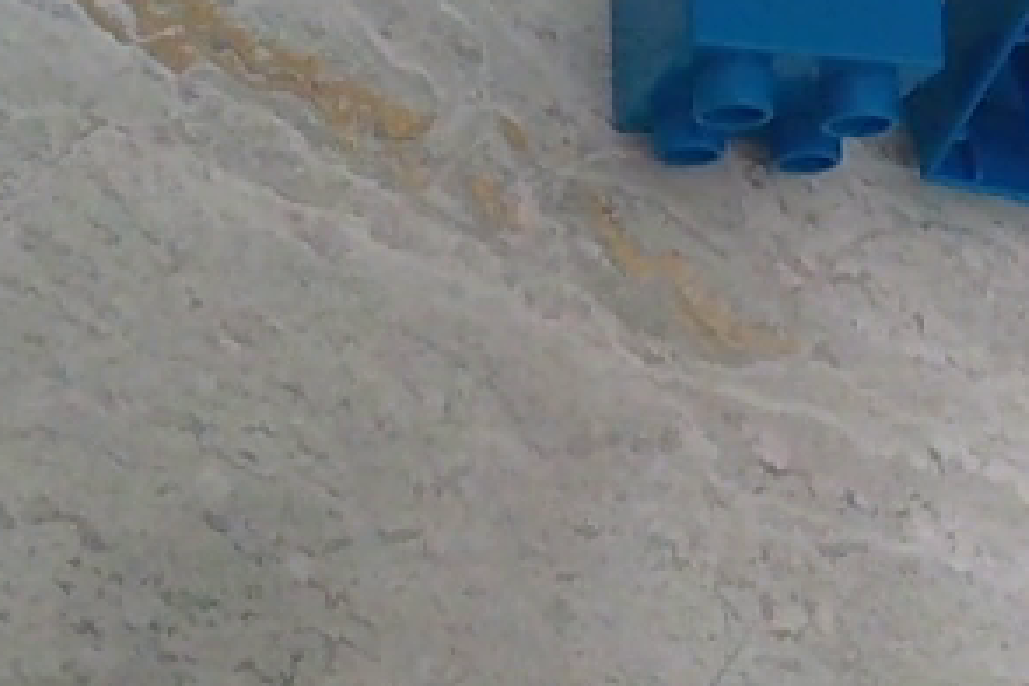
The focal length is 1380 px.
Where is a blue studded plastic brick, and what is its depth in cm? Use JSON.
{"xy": [771, 12], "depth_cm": 15.3}
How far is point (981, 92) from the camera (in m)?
0.169
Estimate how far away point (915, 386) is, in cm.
18.6
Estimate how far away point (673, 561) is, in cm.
17.3
